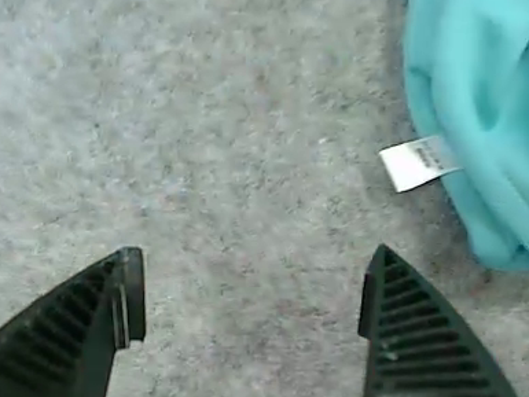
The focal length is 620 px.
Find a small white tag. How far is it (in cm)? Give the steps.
Pixel: (419, 162)
Edges: (411, 141), (428, 182)
Size in pixels = √((428 - 411)² + (182 - 141)²) = 44 px
Actual size ≈ 1.3 cm
Depth = focal length × actual size / size in pixels = 620 × 1.3 / 44 = 18.3 cm
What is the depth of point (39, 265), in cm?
19.8
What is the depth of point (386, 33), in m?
0.185
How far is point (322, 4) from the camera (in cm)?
18.5
